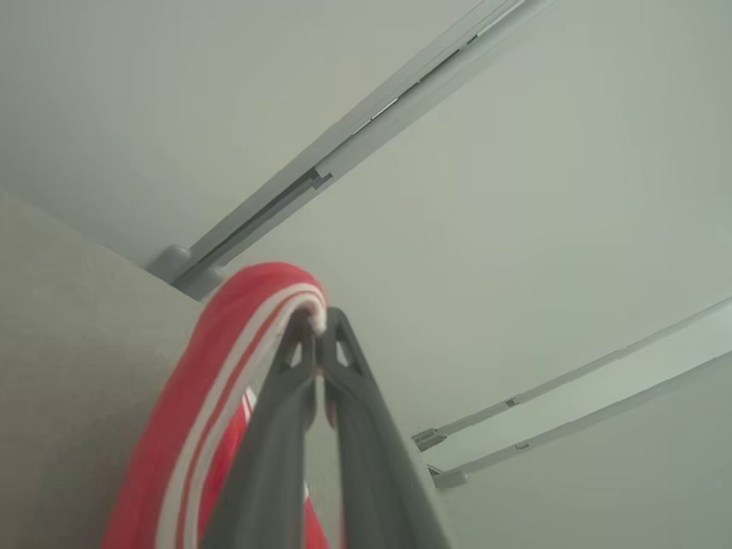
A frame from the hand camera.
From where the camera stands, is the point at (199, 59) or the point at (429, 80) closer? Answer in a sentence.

Looking at the point at (199, 59) and the point at (429, 80), what sits nearer the lens is the point at (199, 59).

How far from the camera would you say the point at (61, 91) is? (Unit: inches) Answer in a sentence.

In camera coordinates, the point at (61, 91) has a depth of 15.0 inches.

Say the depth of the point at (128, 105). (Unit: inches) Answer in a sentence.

The point at (128, 105) lies at roughly 16.3 inches from the camera.

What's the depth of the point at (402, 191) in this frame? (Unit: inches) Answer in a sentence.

The point at (402, 191) has a depth from the camera of 24.2 inches.

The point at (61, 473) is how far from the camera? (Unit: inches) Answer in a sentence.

The scene depth at the point at (61, 473) is 6.1 inches.

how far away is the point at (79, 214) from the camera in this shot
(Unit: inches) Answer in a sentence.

The point at (79, 214) sits 18.7 inches from the camera.

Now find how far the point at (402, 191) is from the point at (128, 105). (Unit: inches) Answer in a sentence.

distance from the point at (128, 105) to the point at (402, 191) is roughly 15.6 inches

